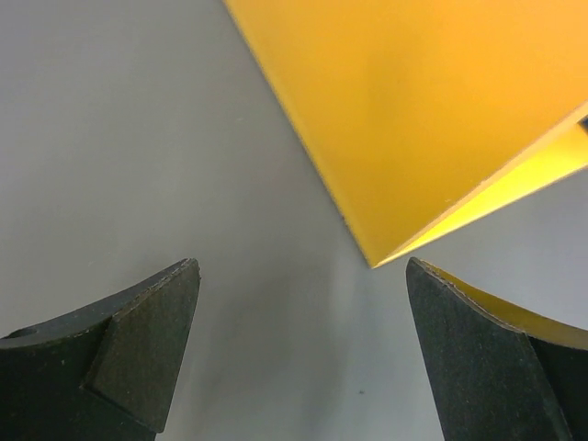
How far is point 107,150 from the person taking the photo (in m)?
0.21

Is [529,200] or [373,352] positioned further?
[529,200]

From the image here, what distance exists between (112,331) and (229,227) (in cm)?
12.3

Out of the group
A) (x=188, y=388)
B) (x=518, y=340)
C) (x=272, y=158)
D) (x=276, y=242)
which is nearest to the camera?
(x=518, y=340)

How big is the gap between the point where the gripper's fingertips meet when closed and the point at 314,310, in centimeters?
5.4

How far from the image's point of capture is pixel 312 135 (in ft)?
0.70

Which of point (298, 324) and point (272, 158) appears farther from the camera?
point (272, 158)

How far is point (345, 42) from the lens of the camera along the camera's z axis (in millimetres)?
153

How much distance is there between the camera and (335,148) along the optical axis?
0.634 feet

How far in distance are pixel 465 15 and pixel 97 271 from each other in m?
0.19

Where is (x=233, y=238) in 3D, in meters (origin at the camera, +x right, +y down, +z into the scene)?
(-0.037, 0.010, 0.203)

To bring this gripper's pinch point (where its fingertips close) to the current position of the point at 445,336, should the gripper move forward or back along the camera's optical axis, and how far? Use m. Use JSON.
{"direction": "back", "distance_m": 0.041}

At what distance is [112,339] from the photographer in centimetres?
8.5

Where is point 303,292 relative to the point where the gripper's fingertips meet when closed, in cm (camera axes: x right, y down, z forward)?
(0.2, 2.0, 4.7)

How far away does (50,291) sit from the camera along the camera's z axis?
0.588 feet

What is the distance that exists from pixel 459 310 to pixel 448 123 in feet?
0.20

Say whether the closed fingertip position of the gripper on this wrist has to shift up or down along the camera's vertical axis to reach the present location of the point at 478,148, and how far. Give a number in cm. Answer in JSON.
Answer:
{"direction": "up", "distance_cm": 4.2}

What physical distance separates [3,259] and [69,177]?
2.10 inches

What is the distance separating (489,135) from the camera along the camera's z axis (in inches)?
4.11

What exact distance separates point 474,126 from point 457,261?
12.8 centimetres

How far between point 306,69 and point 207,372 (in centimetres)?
16.4

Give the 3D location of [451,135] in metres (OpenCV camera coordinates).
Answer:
(0.050, -0.028, 0.118)

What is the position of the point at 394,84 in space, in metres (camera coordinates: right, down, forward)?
(0.036, -0.052, 0.134)

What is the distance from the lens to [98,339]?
3.12 inches

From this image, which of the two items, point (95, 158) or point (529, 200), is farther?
point (529, 200)

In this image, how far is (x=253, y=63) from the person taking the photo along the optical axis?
0.25 m

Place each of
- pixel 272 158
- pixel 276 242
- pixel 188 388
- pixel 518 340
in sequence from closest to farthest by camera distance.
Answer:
pixel 518 340, pixel 188 388, pixel 276 242, pixel 272 158
